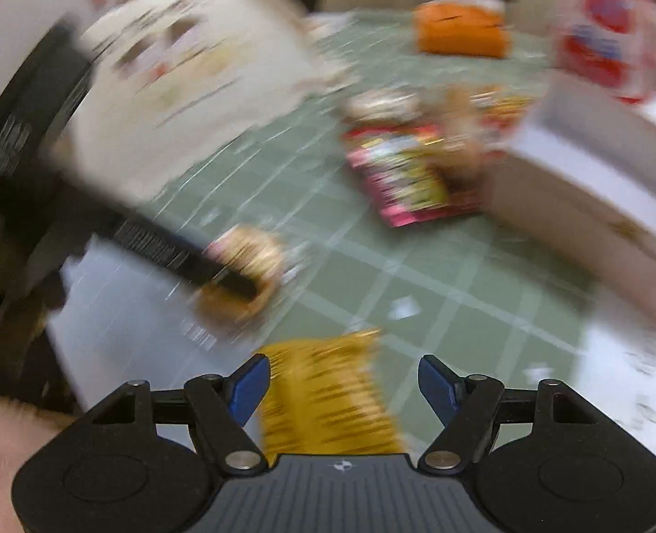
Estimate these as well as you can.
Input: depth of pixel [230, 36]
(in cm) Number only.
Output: 35.4
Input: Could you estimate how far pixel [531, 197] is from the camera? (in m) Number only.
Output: 0.200
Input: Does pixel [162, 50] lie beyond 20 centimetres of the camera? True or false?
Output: true
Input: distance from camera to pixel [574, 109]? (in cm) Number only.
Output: 26.6
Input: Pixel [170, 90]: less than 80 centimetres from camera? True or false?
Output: true
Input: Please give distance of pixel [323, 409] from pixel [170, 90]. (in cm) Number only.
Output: 39.3
